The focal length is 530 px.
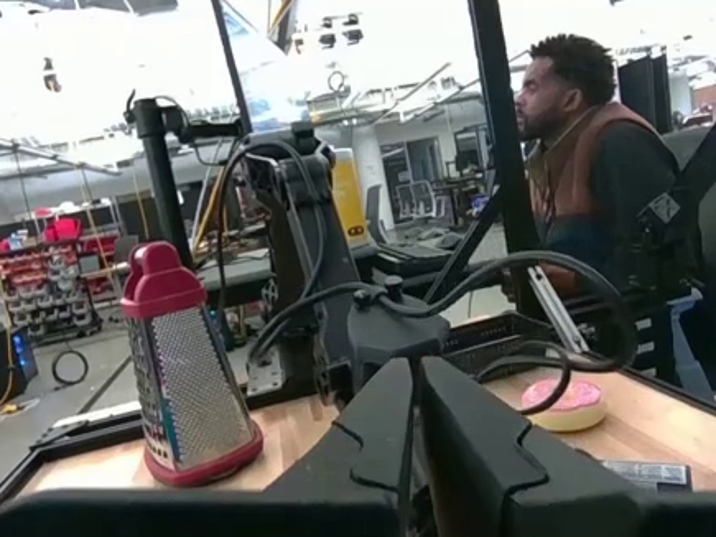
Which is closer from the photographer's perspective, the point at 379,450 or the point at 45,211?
the point at 379,450

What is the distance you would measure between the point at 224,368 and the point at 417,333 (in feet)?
1.072

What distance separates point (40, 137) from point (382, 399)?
5396 mm

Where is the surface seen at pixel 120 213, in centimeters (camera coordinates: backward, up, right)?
(-484.6, 49.4, -213.5)

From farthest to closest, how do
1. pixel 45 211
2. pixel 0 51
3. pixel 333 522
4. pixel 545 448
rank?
pixel 45 211 → pixel 0 51 → pixel 545 448 → pixel 333 522

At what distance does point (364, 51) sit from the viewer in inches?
186.95

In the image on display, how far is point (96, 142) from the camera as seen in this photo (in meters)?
4.709

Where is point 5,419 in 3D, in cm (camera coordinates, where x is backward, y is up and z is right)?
(-384.9, -109.4, -255.4)

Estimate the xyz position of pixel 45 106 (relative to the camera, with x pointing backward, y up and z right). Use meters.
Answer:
(-4.542, 1.363, -2.632)

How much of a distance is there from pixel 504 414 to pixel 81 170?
5.364 meters

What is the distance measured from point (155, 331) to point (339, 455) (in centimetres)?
51.8

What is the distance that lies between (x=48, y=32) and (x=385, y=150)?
2.951 m

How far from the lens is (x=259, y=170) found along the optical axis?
0.528 metres

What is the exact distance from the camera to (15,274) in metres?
4.804

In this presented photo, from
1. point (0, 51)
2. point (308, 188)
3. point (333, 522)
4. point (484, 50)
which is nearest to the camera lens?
point (333, 522)

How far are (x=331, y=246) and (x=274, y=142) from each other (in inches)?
5.32

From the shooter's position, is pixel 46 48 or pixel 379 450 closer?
pixel 379 450

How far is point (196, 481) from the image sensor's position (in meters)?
0.555

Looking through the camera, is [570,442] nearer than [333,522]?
No

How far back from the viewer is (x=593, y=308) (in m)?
0.827

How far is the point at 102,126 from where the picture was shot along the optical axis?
461.5 centimetres

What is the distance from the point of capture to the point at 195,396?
22.10 inches

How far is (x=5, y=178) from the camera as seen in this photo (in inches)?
186.64
